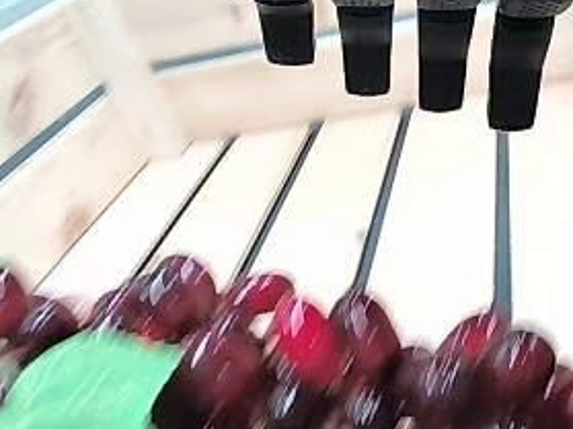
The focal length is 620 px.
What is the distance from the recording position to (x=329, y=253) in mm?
318

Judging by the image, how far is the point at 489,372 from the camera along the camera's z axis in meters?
0.183

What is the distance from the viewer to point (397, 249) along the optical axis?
0.980ft

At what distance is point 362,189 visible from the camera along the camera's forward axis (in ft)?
1.147

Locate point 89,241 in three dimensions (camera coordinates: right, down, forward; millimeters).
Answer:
(-118, 14, 410)

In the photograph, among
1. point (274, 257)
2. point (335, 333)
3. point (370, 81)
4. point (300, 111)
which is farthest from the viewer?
point (300, 111)

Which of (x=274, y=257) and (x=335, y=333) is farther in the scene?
(x=274, y=257)

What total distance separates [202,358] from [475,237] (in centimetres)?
14.1

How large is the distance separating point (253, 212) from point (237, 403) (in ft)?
0.621

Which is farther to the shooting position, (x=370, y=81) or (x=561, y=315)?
(x=561, y=315)

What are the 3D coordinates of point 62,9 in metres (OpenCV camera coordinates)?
(-0.140, -0.132, 0.412)

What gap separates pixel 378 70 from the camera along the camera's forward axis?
0.158 meters

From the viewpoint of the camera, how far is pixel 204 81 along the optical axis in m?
0.456

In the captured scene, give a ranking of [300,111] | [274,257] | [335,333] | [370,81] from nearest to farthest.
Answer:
[370,81], [335,333], [274,257], [300,111]

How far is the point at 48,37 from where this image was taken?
1.324 feet

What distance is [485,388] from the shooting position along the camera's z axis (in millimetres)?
182

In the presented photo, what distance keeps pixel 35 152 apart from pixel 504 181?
0.272 m

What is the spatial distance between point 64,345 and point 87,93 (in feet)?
0.814

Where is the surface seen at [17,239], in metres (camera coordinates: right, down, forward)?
(-0.146, 0.011, 0.380)

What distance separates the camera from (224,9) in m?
0.423

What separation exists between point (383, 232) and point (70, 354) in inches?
6.10
